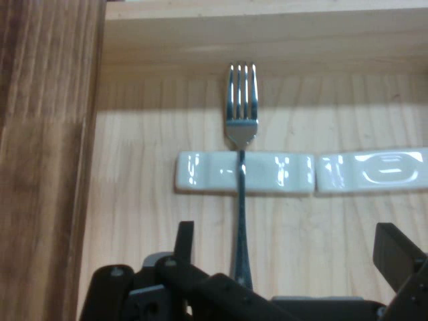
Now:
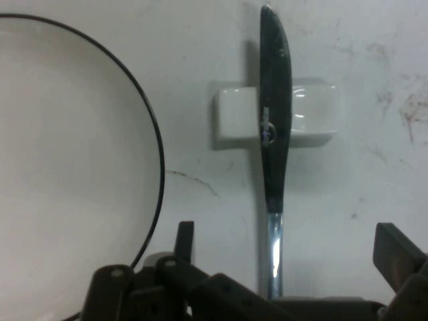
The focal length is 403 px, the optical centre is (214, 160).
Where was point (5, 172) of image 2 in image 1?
out of view
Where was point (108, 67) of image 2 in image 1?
out of view
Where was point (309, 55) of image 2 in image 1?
out of view
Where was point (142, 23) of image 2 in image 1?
out of view
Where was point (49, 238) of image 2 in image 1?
out of view
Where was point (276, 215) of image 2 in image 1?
out of view
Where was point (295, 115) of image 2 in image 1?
out of view
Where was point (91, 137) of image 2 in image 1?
out of view
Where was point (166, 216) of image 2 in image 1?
out of view
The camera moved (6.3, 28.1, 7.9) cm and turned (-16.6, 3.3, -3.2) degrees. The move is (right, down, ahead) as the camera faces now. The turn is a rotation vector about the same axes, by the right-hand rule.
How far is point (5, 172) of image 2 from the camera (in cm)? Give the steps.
Same point in image 1: out of view, so can't triangulate
Depth by eye: about 24.9 cm
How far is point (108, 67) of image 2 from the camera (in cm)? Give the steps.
Same point in image 1: out of view, so can't triangulate
Depth by eye: about 24.2 cm
